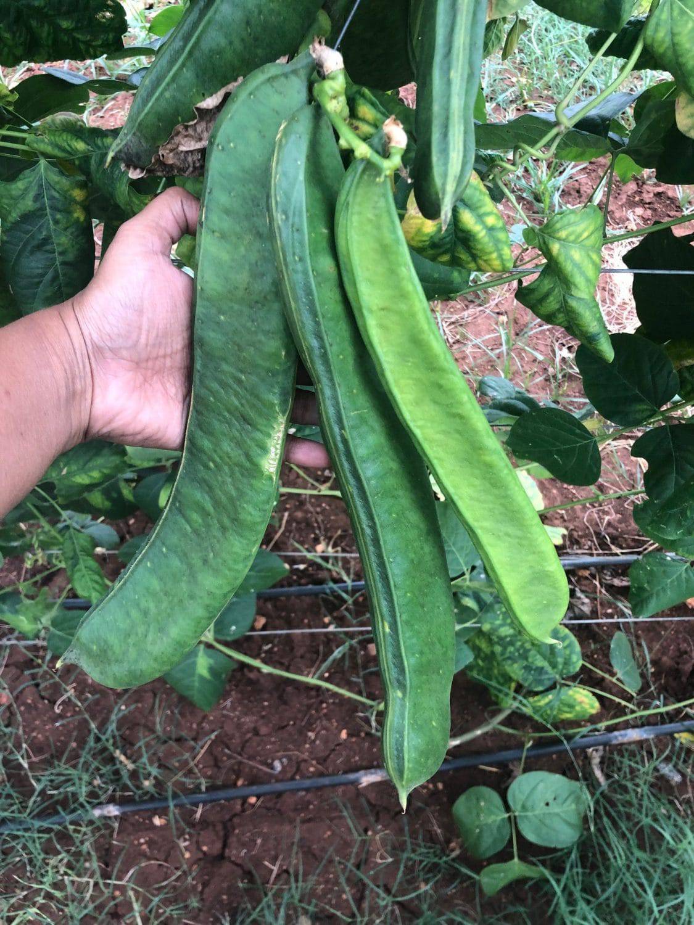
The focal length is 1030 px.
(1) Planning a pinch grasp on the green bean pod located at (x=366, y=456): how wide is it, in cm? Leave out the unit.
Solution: 3.7
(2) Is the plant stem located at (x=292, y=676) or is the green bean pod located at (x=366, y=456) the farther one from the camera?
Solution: plant stem
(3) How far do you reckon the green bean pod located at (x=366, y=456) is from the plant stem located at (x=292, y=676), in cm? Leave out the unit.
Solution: 37.2
